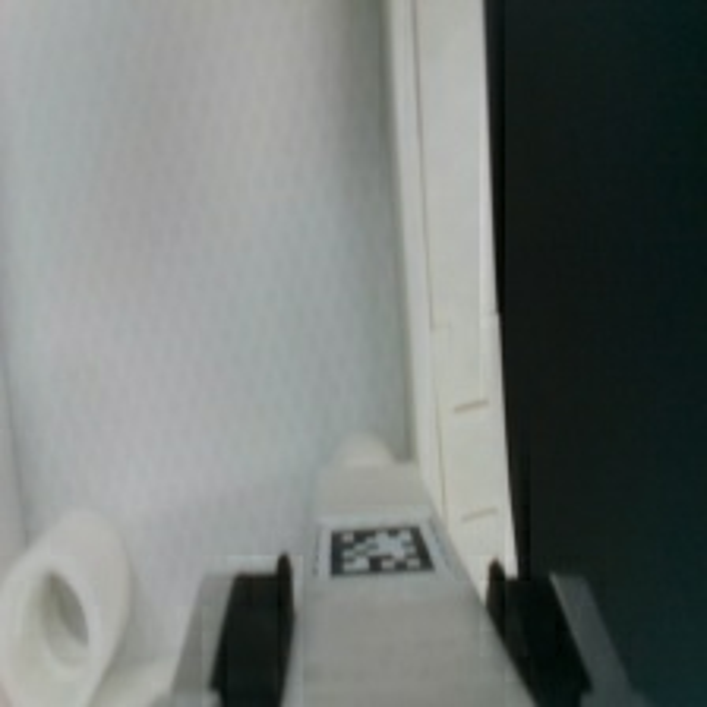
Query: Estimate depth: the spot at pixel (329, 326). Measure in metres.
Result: About 0.182 m.
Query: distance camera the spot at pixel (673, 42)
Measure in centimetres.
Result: 18.3 cm, roughly.
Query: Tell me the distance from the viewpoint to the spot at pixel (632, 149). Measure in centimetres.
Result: Estimated at 18.4 cm.
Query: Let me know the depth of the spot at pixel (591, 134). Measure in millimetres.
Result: I'd estimate 183 mm.
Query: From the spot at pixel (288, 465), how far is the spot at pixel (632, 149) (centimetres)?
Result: ~14.3 cm
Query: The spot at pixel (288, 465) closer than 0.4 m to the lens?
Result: Yes.
